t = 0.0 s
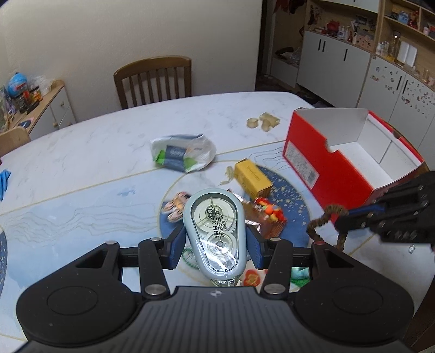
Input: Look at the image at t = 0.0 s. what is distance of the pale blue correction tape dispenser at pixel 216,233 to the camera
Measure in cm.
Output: 14.8 cm
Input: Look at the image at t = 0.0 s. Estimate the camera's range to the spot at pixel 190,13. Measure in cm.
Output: 88.6 cm
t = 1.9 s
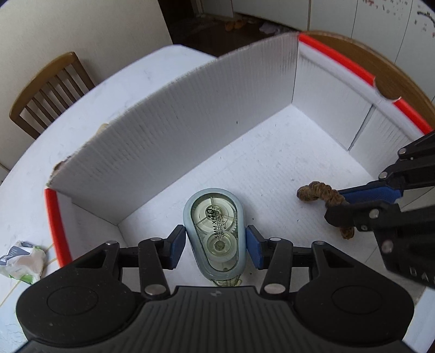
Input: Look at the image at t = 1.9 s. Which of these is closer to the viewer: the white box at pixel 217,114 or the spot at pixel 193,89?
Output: The spot at pixel 193,89
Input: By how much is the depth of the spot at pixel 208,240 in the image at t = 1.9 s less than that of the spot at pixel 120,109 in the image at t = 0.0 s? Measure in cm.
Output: 100.6 cm
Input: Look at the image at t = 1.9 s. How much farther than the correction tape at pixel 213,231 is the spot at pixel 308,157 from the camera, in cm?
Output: 6.8 cm
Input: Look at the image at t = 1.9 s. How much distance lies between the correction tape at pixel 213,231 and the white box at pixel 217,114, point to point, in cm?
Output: 11.2 cm
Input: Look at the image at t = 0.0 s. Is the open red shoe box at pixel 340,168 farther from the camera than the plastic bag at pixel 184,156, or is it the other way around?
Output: The plastic bag
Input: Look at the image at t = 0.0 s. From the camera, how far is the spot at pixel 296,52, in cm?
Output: 232.2 cm
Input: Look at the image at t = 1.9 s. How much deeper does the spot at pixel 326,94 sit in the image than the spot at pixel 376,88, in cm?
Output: 6.4 cm
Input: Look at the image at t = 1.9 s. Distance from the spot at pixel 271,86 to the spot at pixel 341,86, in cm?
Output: 8.0 cm
